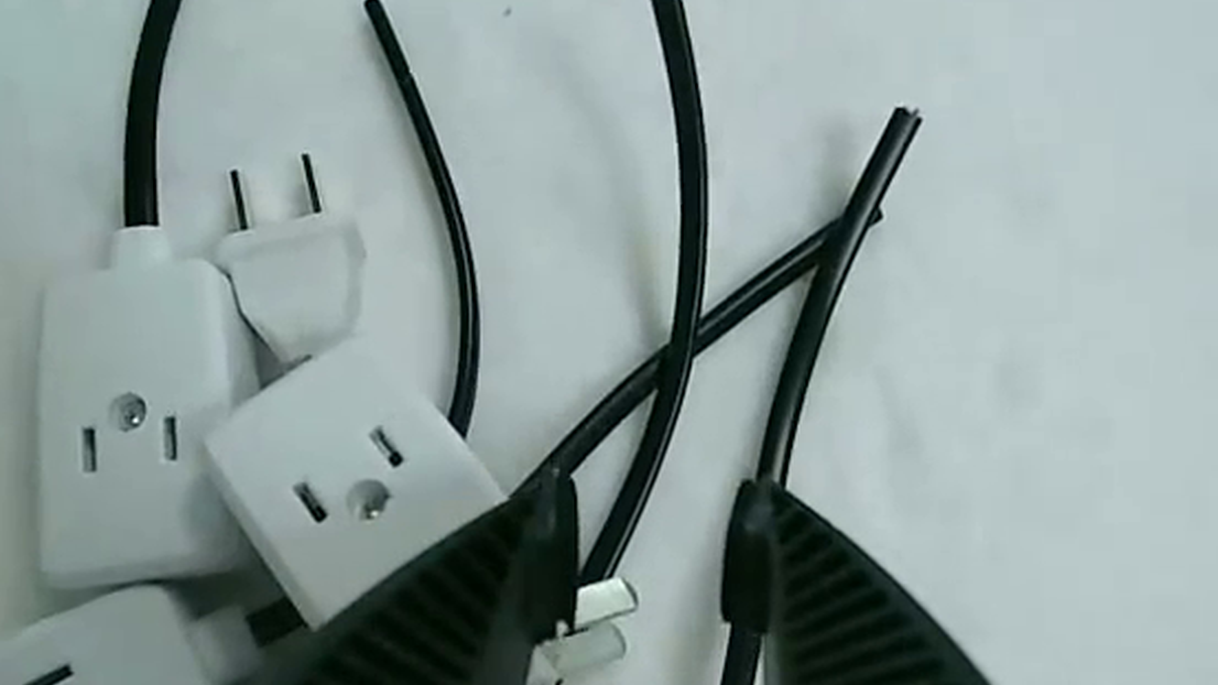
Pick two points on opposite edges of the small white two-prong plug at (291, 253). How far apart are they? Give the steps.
Physical size ≈ 2.2 cm
Edges: (233, 283), (353, 223)
Size in pixels = sqrt((353 - 233)^2 + (283 - 223)^2) = 134 px
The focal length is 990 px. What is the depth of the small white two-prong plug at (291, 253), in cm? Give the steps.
Depth = focal length * physical size / size in pixels = 990 * 2.2 / 134 = 16.3 cm
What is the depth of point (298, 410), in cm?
14.4
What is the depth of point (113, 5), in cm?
19.1
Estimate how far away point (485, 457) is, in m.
0.175
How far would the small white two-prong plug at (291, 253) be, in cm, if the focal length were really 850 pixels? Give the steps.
Depth = focal length * physical size / size in pixels = 850 * 2.2 / 134 = 14.0 cm
